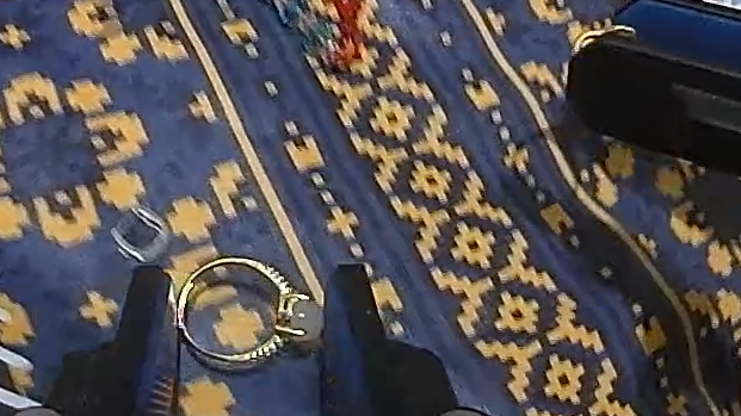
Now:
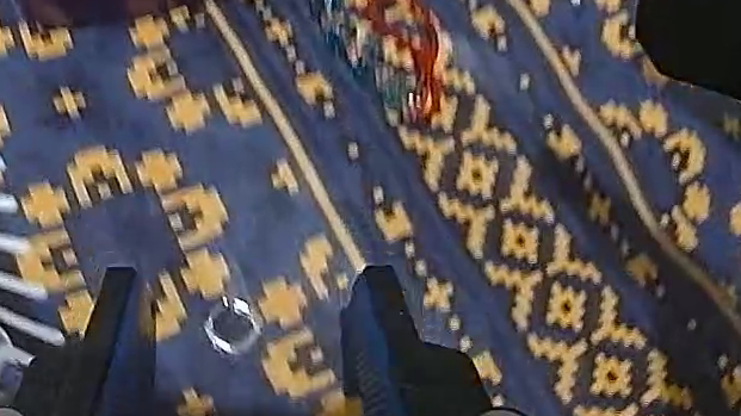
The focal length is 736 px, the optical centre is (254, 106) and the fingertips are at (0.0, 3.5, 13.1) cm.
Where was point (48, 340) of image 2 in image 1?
out of view
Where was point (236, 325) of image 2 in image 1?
[143, 234]
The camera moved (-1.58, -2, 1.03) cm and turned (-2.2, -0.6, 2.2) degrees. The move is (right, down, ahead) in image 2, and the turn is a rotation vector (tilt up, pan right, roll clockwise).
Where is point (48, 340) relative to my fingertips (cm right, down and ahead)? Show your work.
Match in image 1: out of view, so can't triangulate
Depth by eye ≈ 12.2 cm
Right of the camera ≈ -3.7 cm
Down from the camera ≈ 4.2 cm
Offset = (right, down, depth) − fingertips = (-3.7, 4.2, 12.2) − (0.0, 3.5, 13.1) = (-3.7, 0.7, -0.9) cm
Would the fingertips close on that exact spot? maybe
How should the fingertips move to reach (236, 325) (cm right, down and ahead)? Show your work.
Match in image 1: (143, 234)
Lens distortion: small
With the camera's turn undone = (143, 234) rotated by (2.2, 0.6, -2.2) degrees = (156, 209)
Parallax in y = 209 − 325 = -116 px
Pixels from centre = 209 − 106 = 103 px
Depth = (focal length × move down − pixels from centre × move ahead) ÷ parallax = (736 × (-2) − 103 × 1.03) ÷ (-116) = (-1472 − 106.09) ÷ (-116) = -1578.09 ÷ (-116) = 13.6 cm
Right of the camera ≈ -0.4 cm
Down from the camera ≈ 4.2 cm
Offset = (right, down, depth) − fingertips = (-0.4, 4.2, 13.6) − (0.0, 3.5, 13.1) = (-0.4, 0.7, 0.5) cm
Would the fingertips close on that exact spot? yes
